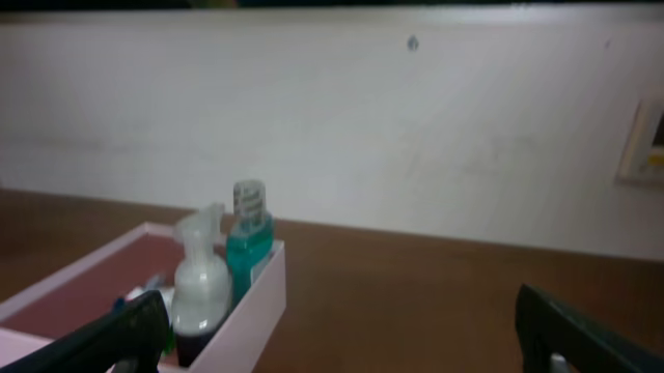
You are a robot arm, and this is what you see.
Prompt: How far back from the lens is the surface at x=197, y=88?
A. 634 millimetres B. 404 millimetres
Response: A

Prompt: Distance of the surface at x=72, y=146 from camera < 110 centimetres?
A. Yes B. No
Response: A

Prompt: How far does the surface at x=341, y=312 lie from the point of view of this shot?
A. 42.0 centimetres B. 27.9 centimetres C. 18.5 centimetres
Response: A

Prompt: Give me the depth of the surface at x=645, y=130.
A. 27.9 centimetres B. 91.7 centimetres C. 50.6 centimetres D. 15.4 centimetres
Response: C

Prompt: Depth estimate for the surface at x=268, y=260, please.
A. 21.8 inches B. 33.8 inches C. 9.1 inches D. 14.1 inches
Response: D

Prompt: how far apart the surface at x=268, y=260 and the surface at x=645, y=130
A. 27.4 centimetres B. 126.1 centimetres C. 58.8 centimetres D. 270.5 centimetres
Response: C

